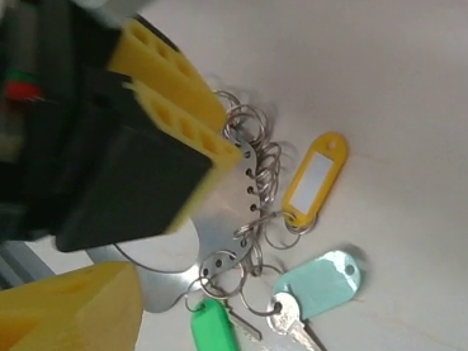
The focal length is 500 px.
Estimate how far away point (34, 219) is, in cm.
15.4
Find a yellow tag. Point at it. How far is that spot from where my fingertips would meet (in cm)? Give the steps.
Where the fingertips would meet: pixel (309, 287), depth ~ 9.4 cm
Yellow tag: pixel (325, 159), depth ~ 24.2 cm
Ahead = object depth - fingertip depth = 24.2 - 9.4 = 14.8 cm
Right of the fingertips ~ 1.0 cm
Down from the fingertips ~ -0.9 cm
Straight-line distance = sqrt(ahead**2 + right**2 + down**2) = sqrt(14.8**2 + 1.0**2 + (-0.9)**2) = 14.9 cm
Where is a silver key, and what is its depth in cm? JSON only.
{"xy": [286, 323], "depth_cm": 22.5}
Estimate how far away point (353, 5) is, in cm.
26.6
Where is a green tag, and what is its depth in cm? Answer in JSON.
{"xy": [218, 350], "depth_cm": 23.5}
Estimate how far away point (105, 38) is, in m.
0.171
